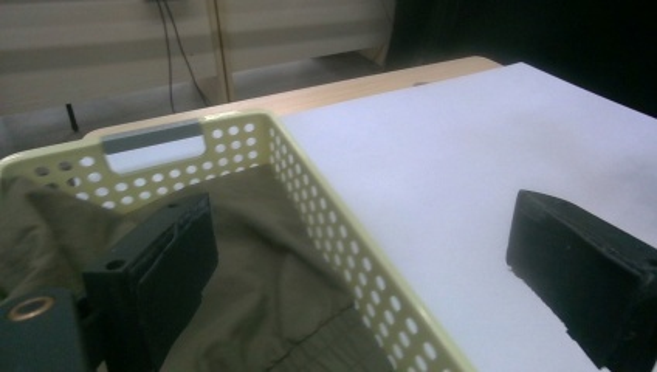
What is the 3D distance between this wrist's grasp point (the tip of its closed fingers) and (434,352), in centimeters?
10.6

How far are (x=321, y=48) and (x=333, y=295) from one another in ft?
5.46

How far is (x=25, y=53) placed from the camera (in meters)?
1.05

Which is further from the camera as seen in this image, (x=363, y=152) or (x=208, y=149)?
(x=363, y=152)

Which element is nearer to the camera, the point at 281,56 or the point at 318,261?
the point at 318,261

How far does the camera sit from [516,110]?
53.3cm

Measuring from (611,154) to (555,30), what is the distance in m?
0.99

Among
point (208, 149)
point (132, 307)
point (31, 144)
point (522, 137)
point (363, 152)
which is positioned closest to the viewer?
point (132, 307)

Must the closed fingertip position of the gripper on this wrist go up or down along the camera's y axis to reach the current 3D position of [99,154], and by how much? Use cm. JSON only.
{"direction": "up", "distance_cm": 3.3}

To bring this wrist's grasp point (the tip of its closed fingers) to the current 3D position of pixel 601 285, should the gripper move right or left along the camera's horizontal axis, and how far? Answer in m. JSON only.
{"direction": "right", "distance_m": 0.044}

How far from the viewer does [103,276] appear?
0.06m

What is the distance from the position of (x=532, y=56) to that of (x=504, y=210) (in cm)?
122.4

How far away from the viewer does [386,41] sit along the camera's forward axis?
75.77 inches

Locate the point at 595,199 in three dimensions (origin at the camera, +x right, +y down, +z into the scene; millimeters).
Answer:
(309, 15, 386)

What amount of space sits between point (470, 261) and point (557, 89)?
0.48 metres

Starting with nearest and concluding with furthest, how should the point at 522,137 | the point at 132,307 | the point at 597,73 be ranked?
the point at 132,307 → the point at 522,137 → the point at 597,73

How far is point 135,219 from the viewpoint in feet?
0.97

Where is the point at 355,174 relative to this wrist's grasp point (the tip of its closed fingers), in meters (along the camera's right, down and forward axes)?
(0.021, -0.021, 0.270)

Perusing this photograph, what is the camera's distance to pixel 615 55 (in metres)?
1.07

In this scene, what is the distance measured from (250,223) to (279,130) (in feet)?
0.28

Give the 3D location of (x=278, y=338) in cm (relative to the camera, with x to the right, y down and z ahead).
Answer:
(-3.3, 9.9, 21.8)

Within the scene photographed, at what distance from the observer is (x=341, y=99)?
0.56 m

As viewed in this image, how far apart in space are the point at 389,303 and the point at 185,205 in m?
0.15

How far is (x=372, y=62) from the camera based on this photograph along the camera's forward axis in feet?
7.38

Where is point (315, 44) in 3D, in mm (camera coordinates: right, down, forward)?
(-67, -707, 1673)

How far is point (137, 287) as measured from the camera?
0.200ft

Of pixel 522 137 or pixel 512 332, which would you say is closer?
pixel 512 332
